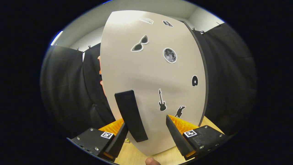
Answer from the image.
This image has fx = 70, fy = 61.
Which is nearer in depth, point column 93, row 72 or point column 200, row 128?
Point column 200, row 128 is in front.
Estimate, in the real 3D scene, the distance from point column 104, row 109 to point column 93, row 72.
Estimated: 57.1 cm.
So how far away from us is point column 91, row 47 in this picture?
It's 76.6 cm away.
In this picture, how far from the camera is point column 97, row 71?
Point column 97, row 71 sits about 77.5 cm away.
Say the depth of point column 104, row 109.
Somewhere near 80.2 cm.
